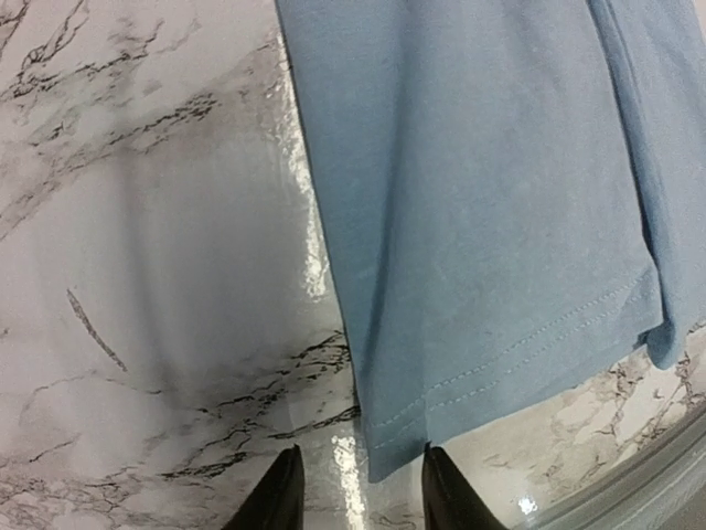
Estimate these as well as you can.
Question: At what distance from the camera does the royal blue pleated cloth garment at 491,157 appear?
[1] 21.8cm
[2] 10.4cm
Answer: 2

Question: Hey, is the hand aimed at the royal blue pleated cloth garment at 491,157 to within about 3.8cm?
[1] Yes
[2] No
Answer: 2

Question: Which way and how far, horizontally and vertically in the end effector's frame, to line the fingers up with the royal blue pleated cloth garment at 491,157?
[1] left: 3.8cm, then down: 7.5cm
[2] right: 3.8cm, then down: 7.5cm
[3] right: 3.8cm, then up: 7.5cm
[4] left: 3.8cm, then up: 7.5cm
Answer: 3

